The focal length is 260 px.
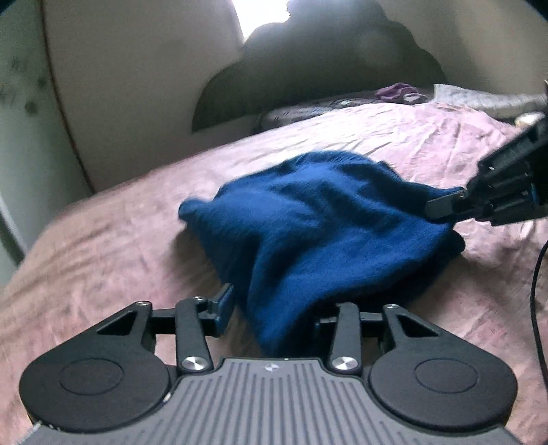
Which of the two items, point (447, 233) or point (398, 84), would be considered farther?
point (398, 84)

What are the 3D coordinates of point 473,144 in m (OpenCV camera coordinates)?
(0.369, -0.155, 0.342)

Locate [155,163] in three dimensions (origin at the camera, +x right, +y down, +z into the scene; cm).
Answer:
(-70.2, -39.1, 138.1)

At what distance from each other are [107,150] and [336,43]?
1566 millimetres

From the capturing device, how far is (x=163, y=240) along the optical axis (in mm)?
308

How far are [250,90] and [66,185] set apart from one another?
3.869ft

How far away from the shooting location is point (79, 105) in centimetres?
105.9

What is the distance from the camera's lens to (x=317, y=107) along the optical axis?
1.071 meters

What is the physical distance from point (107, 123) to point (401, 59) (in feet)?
6.633

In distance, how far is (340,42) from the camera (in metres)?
1.274

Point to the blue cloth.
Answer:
[319, 219]

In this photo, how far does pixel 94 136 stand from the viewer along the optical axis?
1.182 metres

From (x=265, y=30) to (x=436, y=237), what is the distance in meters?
1.558

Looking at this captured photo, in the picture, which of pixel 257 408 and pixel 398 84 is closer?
pixel 257 408

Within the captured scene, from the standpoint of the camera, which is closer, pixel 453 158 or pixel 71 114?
pixel 453 158

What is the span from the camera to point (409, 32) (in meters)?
1.280

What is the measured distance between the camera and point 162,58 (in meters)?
1.113

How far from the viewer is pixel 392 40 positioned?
1.299m
